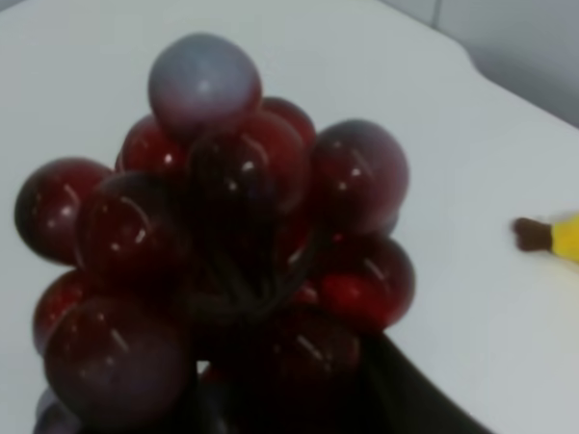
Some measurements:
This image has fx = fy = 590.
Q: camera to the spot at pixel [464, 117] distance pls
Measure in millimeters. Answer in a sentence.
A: The spot at pixel [464, 117] lies at roughly 461 millimeters from the camera.
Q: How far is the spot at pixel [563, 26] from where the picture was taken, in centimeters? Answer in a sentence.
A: The distance from the camera to the spot at pixel [563, 26] is 43.5 centimeters.
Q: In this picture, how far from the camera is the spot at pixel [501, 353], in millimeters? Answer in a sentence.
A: The distance from the camera to the spot at pixel [501, 353] is 354 millimeters.
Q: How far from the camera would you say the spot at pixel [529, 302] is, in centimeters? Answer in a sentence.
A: The estimated depth of the spot at pixel [529, 302] from the camera is 37.2 centimeters.
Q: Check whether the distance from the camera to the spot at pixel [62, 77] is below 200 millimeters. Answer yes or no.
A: no
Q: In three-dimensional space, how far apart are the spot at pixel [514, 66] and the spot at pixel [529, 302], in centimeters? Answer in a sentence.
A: The Euclidean distance from the spot at pixel [514, 66] to the spot at pixel [529, 302] measures 20.8 centimeters.
